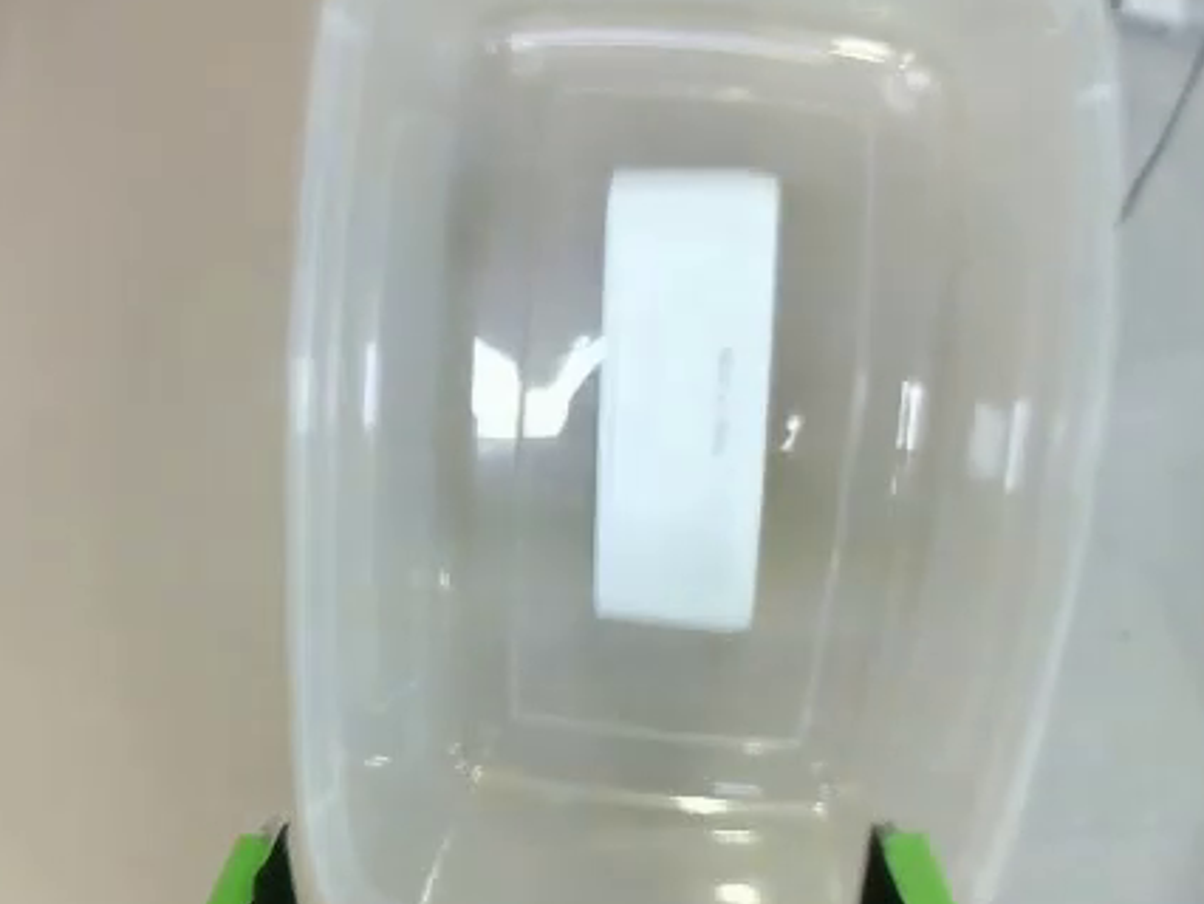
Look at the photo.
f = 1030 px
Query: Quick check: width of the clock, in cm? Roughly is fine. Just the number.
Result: 5
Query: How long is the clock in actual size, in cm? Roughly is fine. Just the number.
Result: 13
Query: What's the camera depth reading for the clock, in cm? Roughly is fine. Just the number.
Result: 28
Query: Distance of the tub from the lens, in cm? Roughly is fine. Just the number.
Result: 30
